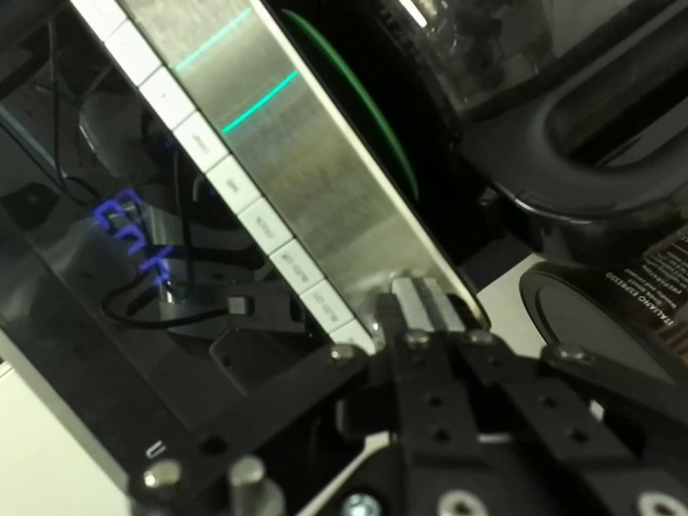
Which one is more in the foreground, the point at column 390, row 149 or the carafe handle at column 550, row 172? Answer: the carafe handle at column 550, row 172
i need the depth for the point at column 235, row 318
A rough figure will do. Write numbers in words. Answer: seventeen centimetres
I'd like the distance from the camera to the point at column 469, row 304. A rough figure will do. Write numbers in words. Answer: eighteen centimetres
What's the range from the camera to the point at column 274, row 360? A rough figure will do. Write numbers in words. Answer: eighteen centimetres
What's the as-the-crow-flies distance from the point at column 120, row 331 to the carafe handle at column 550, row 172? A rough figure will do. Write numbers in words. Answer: fifteen centimetres
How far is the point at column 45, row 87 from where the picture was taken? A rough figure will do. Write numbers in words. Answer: sixteen centimetres
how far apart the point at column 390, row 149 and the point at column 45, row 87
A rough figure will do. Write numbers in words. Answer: twelve centimetres
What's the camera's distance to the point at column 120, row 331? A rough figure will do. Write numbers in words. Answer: seventeen centimetres
